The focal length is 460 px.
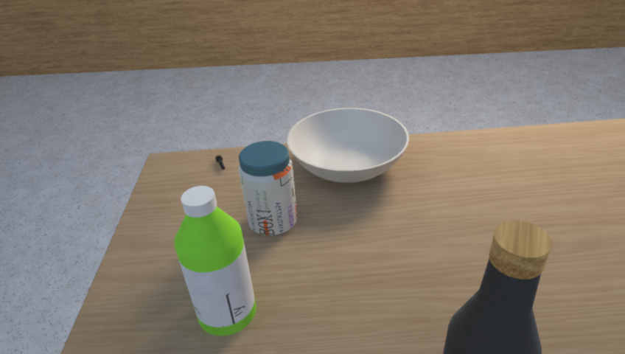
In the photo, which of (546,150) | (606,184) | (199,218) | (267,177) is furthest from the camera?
(546,150)

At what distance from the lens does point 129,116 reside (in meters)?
2.620

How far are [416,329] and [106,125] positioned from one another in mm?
2456

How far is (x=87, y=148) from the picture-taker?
2.357 m

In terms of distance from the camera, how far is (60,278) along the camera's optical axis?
1.631 meters

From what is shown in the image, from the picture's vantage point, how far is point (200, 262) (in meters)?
0.423

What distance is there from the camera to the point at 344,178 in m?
0.644

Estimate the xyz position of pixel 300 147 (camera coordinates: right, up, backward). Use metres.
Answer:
(-0.019, 0.046, -0.730)

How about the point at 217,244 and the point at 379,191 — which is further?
the point at 379,191

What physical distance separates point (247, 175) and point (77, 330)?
0.827 feet

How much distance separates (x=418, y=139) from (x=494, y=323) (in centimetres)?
53.2

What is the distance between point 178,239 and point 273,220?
172mm

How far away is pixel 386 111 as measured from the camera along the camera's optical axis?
2499 mm

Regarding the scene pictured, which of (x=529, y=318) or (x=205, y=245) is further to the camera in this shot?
(x=205, y=245)

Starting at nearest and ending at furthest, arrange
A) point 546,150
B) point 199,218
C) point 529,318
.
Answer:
point 529,318 → point 199,218 → point 546,150

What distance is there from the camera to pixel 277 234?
0.601 meters

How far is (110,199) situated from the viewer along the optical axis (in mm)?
1993

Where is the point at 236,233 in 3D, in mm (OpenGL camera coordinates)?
(-73, -54, -441)

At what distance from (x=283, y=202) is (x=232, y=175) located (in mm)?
177

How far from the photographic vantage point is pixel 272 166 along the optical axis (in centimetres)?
54.4

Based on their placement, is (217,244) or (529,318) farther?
(217,244)

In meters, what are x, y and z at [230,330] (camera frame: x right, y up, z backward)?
(-0.087, -0.162, -0.484)

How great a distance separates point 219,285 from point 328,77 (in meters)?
2.575
